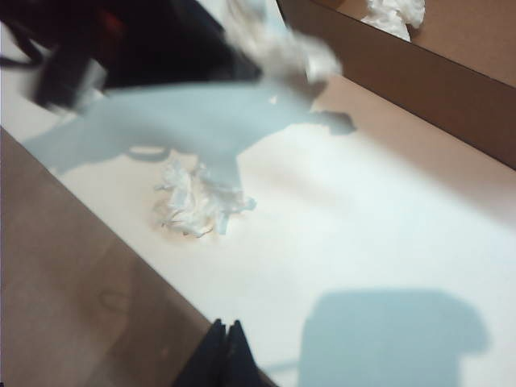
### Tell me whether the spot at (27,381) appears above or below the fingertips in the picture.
Below.

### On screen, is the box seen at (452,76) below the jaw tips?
No.

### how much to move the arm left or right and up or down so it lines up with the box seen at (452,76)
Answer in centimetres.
Right 10.1 cm, up 3.5 cm.

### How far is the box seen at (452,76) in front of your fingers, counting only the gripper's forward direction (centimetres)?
About 12.6 cm.

